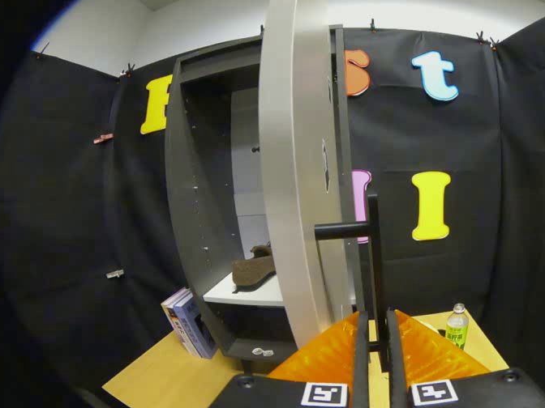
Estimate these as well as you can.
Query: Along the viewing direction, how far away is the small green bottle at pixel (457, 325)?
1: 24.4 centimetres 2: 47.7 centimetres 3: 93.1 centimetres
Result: 2
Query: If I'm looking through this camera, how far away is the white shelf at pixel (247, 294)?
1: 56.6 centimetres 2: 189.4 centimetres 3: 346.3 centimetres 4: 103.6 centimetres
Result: 1
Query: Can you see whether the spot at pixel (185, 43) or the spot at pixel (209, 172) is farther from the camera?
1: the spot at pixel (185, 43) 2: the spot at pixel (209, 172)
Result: 1
